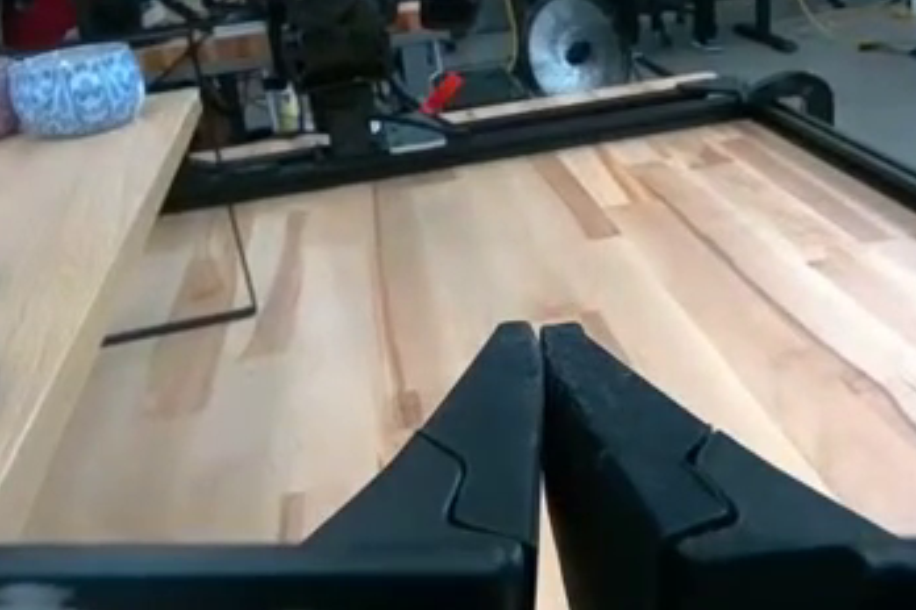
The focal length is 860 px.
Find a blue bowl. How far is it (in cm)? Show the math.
Location: (75, 85)
Edge pixels: (11, 103), (144, 80)
Size in pixels = sqrt((144 - 11)^2 + (103 - 80)^2) = 135 px
Physical size: about 6.4 cm
Distance from the camera = focal length * physical size / size in pixels = 860 * 6.4 / 135 = 40.8 cm
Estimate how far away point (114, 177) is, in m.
0.35
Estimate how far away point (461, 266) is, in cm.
57.1
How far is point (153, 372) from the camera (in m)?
0.49
